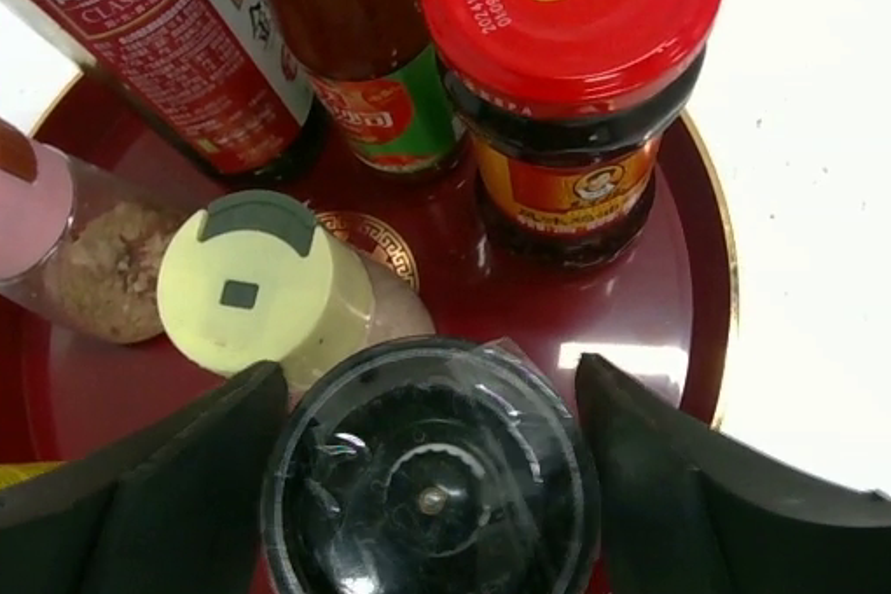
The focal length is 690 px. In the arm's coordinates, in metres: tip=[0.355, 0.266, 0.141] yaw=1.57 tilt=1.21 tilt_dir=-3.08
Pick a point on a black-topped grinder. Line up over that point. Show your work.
Black-topped grinder: at (427, 505)
Spot straight below the gripper: (428, 372)
Error right in the picture: about 0.006 m
Error up in the picture: about -0.029 m
Picture right, in the arm's axes = (cos(yaw), sin(yaw)) = (cos(1.57), sin(1.57)) = (0.001, 1.000)
Picture up, in the arm's axes = (-sin(yaw), cos(yaw)) = (-1.000, 0.001)
Move = error right * picture right + error up * picture up = 0.006 * (0.001, 1.000) + (-0.029) * (-1.000, 0.001) = (0.029, 0.006) m
Target = tip + move = (0.355, 0.266) + (0.029, 0.006) = (0.384, 0.272) m
Length of the move = sqrt(0.029^2 + 0.006^2) = 0.030 m
Lined up before moving (within 0.02 m)? 0.030 >= 0.02, so no
